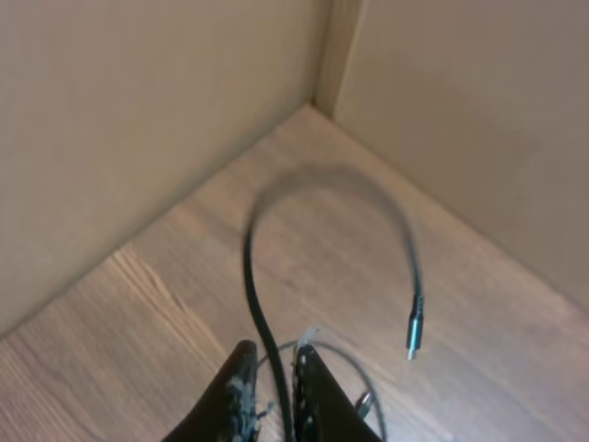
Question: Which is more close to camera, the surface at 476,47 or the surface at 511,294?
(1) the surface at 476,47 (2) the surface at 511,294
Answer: 1

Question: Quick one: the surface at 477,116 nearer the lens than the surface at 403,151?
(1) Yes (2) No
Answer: 1

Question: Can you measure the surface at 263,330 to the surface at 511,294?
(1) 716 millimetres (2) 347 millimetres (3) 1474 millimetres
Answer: 2

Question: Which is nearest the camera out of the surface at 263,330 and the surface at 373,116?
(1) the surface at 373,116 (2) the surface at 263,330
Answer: 2

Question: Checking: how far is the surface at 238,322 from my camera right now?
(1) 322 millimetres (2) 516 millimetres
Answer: 2

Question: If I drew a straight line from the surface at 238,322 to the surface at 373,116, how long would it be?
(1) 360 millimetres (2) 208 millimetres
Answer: 1

